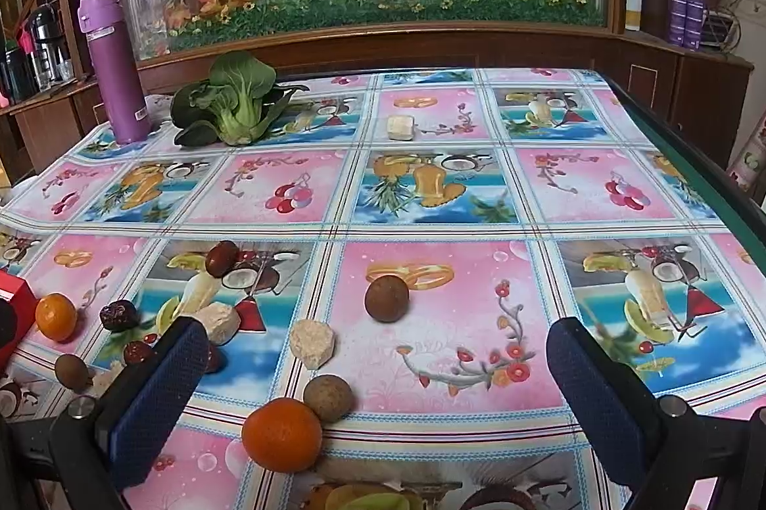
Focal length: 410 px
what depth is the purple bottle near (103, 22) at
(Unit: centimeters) 40.8 cm
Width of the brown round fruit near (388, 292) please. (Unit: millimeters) 23 mm
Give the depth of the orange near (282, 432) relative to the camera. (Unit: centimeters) 13.5 cm
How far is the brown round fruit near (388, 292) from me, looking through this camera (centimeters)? 21.0 cm
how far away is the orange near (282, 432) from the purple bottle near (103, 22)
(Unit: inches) 21.1 in
